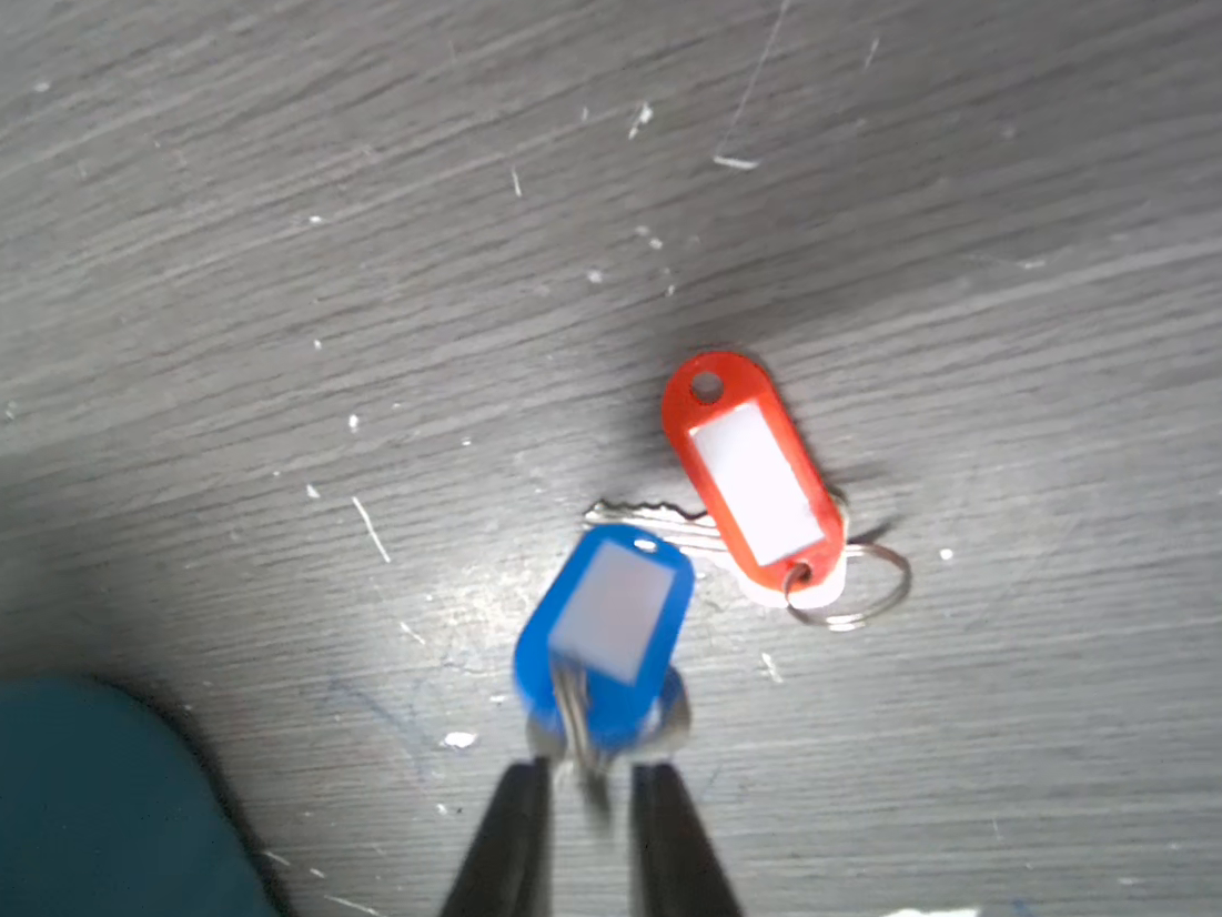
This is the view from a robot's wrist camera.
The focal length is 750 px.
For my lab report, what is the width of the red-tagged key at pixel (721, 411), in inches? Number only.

0.8

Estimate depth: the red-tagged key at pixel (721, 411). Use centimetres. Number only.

14.1

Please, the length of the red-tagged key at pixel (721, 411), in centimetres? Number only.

4.8

